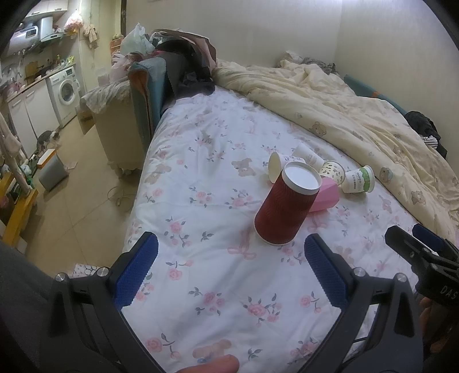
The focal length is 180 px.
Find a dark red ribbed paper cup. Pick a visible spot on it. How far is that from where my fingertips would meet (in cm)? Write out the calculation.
Where the fingertips would meet: at (230, 230), depth ≈ 13.1 cm
Dark red ribbed paper cup: at (284, 207), depth ≈ 23.7 cm
Forward = object depth - fingertip depth = 23.7 - 13.1 = 10.6 cm
Right of the fingertips ≈ 7.5 cm
Down from the fingertips ≈ -0.3 cm
Distance = sqrt(forward^2 + right^2 + down^2) = sqrt(10.6^2 + 7.5^2 + (-0.3)^2) = 13.0 cm
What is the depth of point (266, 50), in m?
1.24
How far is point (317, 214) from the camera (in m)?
0.34
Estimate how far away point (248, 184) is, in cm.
37.9
